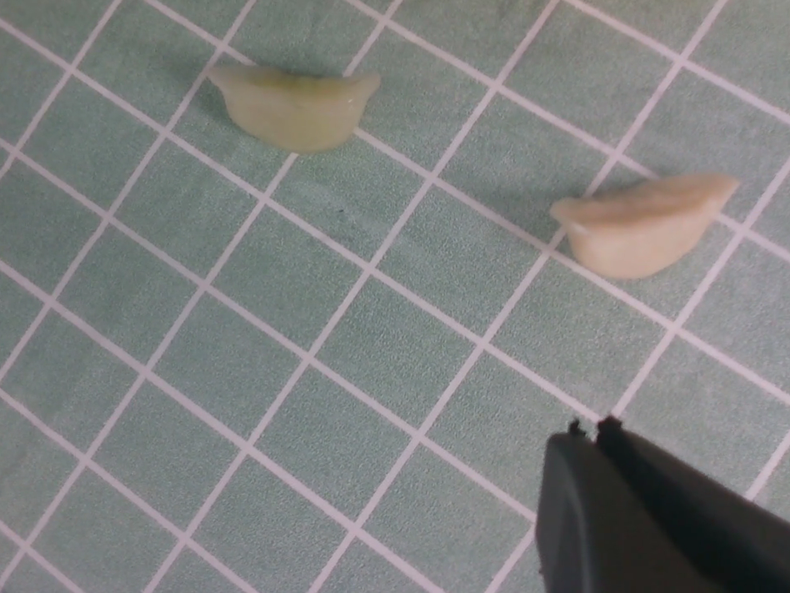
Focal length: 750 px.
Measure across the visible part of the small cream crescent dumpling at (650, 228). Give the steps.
Real size ≈ 3.2 cm
Endpoints: (641, 183), (659, 270)
Apparent size = √((659 − 641)² + (270 − 183)²) = 89 px
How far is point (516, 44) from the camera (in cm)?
27.7
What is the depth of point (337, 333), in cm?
27.9
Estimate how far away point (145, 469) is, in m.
0.287
